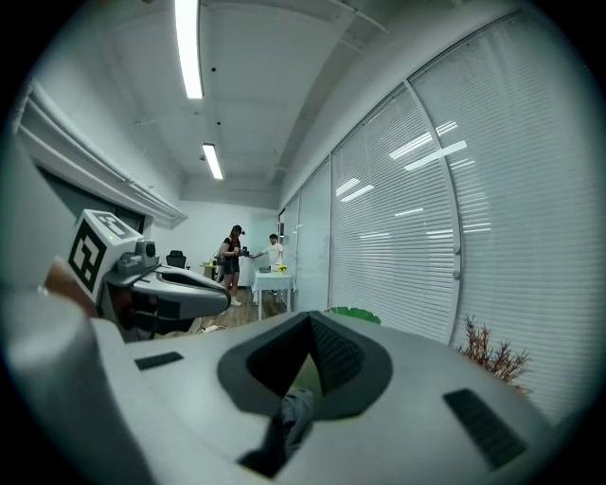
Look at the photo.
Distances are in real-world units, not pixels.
The spot at 197,210 lies at a distance from the spot at 192,268 of about one hundred sixty-four centimetres.
From the viewpoint of this photo, the spot at 197,210 is three hundred forty-eight centimetres away.
Comparing how far the spot at 331,292 and the spot at 402,313 are from the camera, the farther is the spot at 331,292.
Weighing the spot at 192,268 against the spot at 424,311 for camera distance, the nearer is the spot at 424,311.
